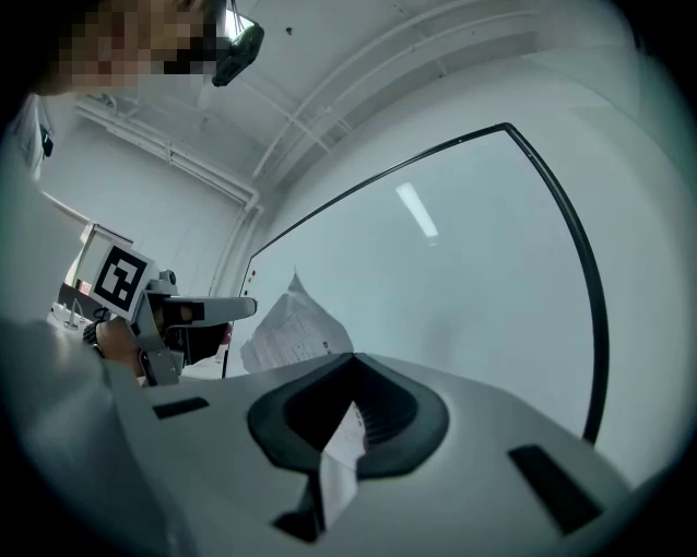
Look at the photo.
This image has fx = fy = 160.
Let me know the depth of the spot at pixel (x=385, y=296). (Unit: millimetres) 228 millimetres
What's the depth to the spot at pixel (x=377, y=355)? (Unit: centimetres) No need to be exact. 20 centimetres
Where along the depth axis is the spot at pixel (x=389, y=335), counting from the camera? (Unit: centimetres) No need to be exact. 20 centimetres
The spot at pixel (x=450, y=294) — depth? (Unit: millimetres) 168 millimetres
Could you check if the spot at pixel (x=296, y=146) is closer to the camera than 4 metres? Yes
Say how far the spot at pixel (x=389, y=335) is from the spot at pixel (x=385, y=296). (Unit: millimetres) 55 millimetres
